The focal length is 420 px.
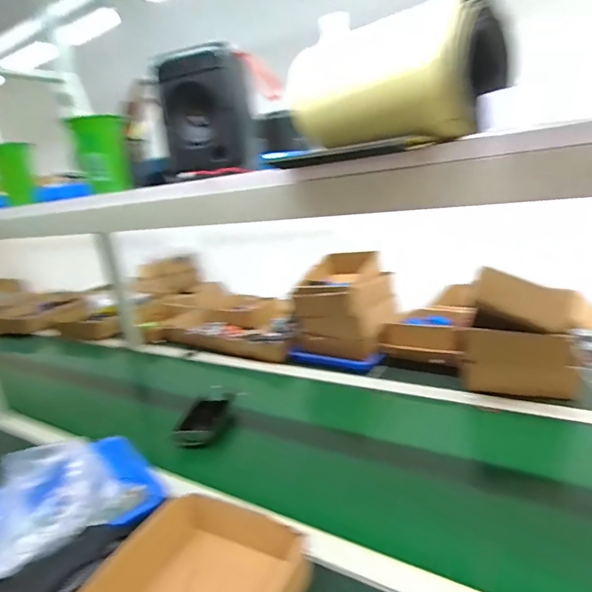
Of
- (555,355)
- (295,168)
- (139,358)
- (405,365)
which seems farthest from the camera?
(139,358)

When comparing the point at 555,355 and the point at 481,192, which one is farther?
the point at 555,355

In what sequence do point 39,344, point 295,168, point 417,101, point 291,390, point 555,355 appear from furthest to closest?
point 39,344, point 291,390, point 555,355, point 295,168, point 417,101

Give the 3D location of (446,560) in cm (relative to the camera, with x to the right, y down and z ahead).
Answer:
(35.8, 62.8, 100.2)

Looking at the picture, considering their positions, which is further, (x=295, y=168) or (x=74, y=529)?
(x=74, y=529)

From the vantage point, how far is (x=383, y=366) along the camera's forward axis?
40.96 inches

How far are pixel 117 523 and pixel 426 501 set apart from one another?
29.16 inches

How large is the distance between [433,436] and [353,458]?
0.217 m

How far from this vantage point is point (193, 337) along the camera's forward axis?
132.5cm

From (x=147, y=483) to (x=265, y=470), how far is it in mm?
320

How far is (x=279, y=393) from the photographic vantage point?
117.2 cm

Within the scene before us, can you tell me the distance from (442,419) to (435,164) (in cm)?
85.5

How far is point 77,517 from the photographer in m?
0.589

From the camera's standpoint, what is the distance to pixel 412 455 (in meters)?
1.056

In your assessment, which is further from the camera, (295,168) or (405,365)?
(405,365)

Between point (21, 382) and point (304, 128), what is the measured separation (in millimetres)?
1125

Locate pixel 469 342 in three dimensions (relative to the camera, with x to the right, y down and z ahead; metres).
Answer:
(0.379, 0.102, 0.924)

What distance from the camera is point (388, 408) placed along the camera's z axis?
3.680 feet

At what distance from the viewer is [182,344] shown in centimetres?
140.5

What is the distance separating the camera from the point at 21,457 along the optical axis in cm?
66.7

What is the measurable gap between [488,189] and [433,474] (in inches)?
34.86

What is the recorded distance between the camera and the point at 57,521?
582 millimetres

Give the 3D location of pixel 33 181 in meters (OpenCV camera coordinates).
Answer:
(-0.594, -0.260, 0.953)
